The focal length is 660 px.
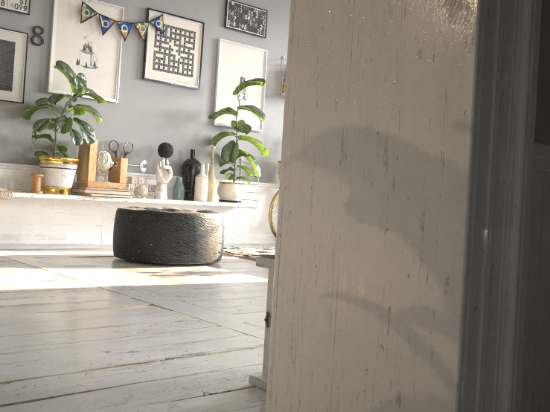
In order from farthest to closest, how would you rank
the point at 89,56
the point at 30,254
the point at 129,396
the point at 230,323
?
the point at 89,56 > the point at 30,254 > the point at 230,323 > the point at 129,396

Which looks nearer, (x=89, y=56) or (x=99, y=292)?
(x=99, y=292)

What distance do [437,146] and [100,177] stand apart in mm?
4655

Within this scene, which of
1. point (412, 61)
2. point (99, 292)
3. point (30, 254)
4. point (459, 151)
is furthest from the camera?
point (30, 254)

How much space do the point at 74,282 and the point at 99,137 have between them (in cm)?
238

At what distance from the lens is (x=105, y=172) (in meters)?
5.35

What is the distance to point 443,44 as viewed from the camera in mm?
1004

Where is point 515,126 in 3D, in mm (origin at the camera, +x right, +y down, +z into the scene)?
(373, -124, 1016)

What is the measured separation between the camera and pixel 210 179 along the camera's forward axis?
578 cm

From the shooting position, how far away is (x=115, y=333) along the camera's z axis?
2162 mm

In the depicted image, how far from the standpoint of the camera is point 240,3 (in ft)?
20.2

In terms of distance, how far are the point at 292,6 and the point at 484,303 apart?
664mm

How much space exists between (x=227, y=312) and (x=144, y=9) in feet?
12.1

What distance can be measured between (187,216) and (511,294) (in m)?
3.23

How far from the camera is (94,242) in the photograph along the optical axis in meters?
5.33

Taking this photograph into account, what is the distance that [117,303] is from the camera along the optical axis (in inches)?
107

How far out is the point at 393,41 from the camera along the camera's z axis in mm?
1078

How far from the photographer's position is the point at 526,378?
1181 mm

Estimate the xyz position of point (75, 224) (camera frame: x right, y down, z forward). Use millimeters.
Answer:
(-1581, 143, 5238)

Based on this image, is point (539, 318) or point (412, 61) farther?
point (539, 318)

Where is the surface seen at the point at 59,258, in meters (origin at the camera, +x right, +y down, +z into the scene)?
(-1.36, 0.33, 4.18)

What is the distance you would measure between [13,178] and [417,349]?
175 inches
